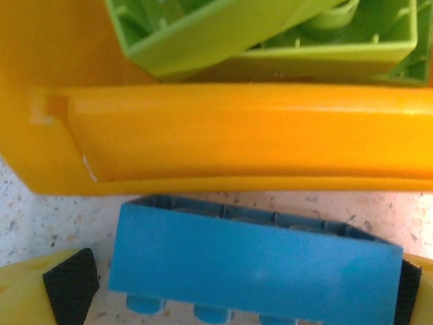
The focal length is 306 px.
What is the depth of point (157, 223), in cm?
6.6
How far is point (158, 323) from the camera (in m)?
0.095
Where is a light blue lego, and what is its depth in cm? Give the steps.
Position in the image: (252, 267)
Opposite edges: (114, 248), (399, 290)
Span in pixels = sqrt((399 - 114)^2 + (290 - 248)^2) = 288 px
True span: about 6.3 cm
Depth = focal length * true span / span in pixels = 306 * 6.3 / 288 = 6.7 cm
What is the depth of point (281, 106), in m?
0.055
